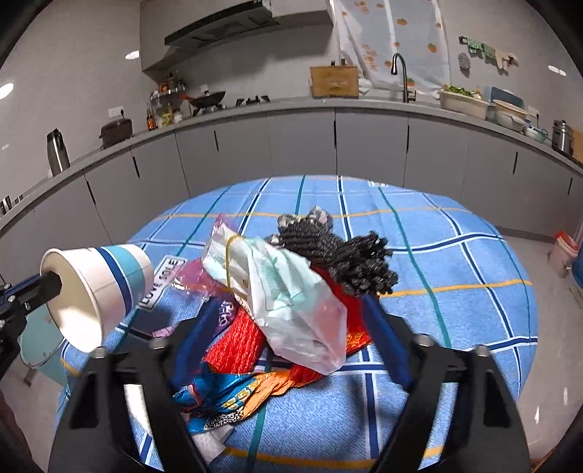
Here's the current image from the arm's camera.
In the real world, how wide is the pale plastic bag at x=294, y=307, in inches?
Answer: 1.6
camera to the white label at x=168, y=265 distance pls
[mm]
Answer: 273
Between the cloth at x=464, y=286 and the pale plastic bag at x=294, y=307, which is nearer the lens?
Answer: pale plastic bag
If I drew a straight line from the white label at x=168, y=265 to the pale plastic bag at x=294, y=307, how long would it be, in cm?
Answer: 22.6
